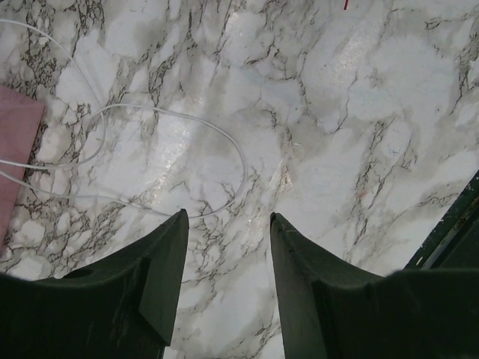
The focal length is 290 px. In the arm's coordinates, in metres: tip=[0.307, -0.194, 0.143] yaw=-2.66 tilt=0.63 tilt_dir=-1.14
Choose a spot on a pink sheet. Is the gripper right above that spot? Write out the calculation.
Pink sheet: at (20, 112)
Going straight down, the gripper lands at: (229, 170)
Gap right in the picture ≈ -0.172 m
Gap up in the picture ≈ 0.054 m
Picture right, in the arm's axes = (cos(yaw), sin(yaw)) = (cos(-2.66), sin(-2.66)) = (-0.886, -0.463)
Picture up, in the arm's axes = (-sin(yaw), cos(yaw)) = (0.463, -0.886)
Move = gap right * picture right + gap up * picture up = -0.172 * (-0.886, -0.463) + 0.054 * (0.463, -0.886) = (0.177, 0.032) m
Goal = tip + move = (0.307, -0.194) + (0.177, 0.032) = (0.484, -0.162) m
Length of the move = sqrt(0.177^2 + 0.032^2) = 0.180 m
Lined up (within 0.02 m)? 0.180 >= 0.02, so no
